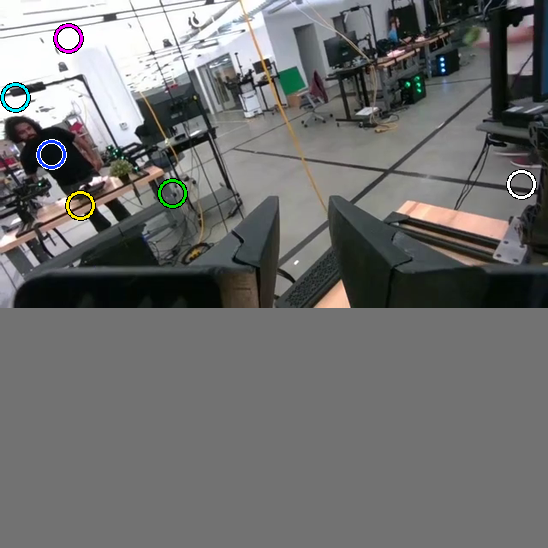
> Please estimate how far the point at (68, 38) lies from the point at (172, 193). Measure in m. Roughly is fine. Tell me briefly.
Estimated: 3.0 m.
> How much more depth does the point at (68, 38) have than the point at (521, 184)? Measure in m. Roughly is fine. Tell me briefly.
The gap is 1.7 m.
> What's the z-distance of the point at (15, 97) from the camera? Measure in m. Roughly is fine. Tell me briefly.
I'd estimate 3.3 m.
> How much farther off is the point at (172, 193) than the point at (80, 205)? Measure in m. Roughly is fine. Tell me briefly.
0.6 m farther.
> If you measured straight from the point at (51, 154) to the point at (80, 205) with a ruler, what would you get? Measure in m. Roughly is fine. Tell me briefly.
Approximately 1.1 m.
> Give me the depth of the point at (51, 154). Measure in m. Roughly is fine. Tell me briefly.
Around 2.8 m.
